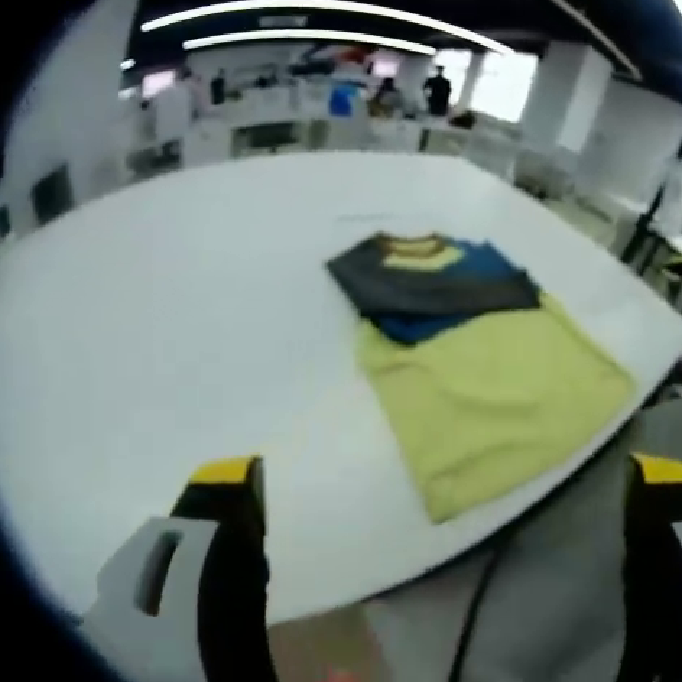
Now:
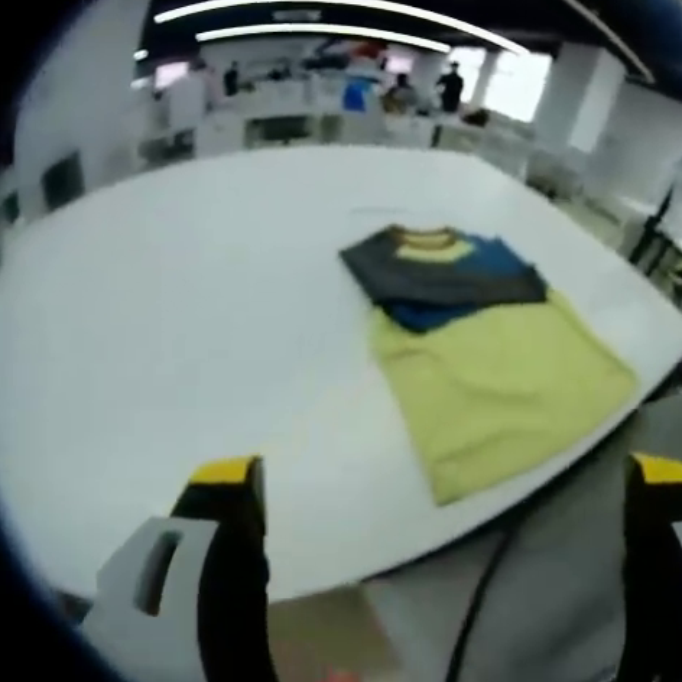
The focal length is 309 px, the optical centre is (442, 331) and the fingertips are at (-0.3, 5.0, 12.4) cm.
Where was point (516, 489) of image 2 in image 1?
[512, 504]
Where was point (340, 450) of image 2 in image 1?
[331, 467]
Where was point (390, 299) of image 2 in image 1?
[378, 311]
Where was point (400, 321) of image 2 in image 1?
[389, 333]
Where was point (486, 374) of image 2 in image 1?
[478, 386]
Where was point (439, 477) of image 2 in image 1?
[434, 495]
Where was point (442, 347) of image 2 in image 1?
[432, 358]
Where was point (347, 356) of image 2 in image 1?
[335, 368]
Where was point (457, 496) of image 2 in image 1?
[452, 513]
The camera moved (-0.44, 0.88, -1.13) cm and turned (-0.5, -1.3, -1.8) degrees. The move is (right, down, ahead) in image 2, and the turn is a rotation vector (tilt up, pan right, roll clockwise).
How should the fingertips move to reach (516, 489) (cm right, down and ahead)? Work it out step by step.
Same point in image 1: (512, 504)
Lens distortion: too large to triangulate
Depth by eye: about 26.3 cm
Right of the camera: about 7.1 cm
Down from the camera: about 15.2 cm
Offset = (right, down, depth) - fingertips = (7.1, 15.2, 26.3) - (-0.3, 5.0, 12.4) = (7.4, 10.2, 13.9) cm
Would closing now pinch that exact spot? no
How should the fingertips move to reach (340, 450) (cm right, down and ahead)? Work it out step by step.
Same point in image 1: (331, 467)
Lens distortion: too large to triangulate
Depth by eye: about 25.0 cm
Right of the camera: about -9.1 cm
Down from the camera: about 10.6 cm
Offset = (right, down, depth) - fingertips = (-9.1, 10.6, 25.0) - (-0.3, 5.0, 12.4) = (-8.8, 5.6, 12.6) cm
Would closing now pinch that exact spot? no
